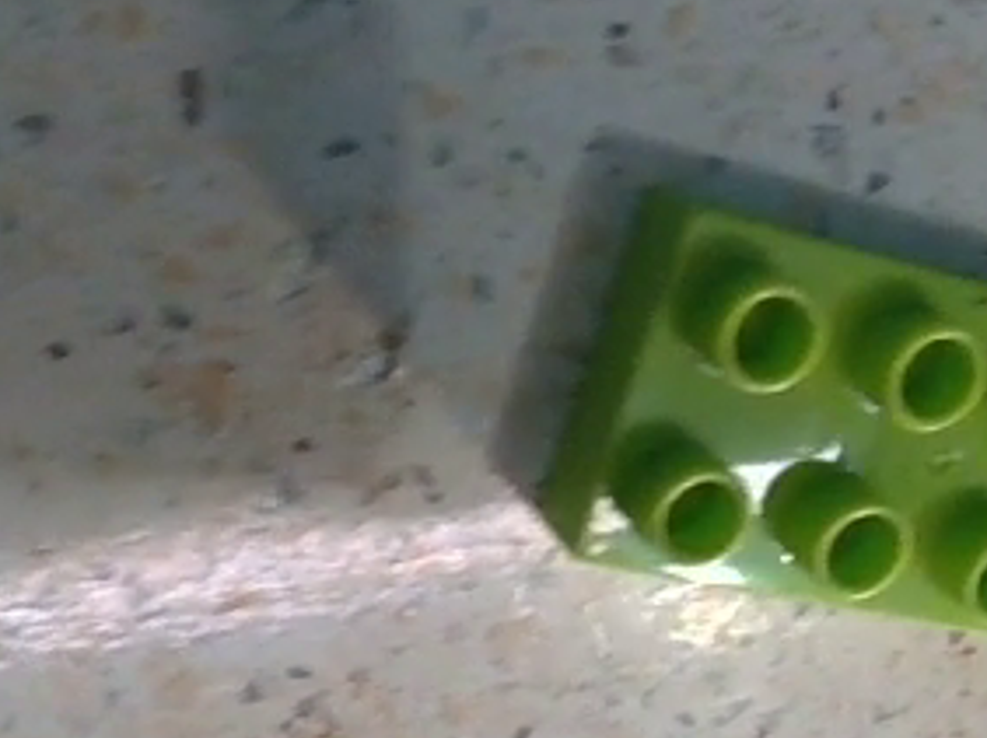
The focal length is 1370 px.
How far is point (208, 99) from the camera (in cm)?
10.7
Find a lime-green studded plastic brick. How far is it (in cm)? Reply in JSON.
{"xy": [817, 421], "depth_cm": 11.7}
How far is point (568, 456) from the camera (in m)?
0.121
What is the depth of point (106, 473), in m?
0.117
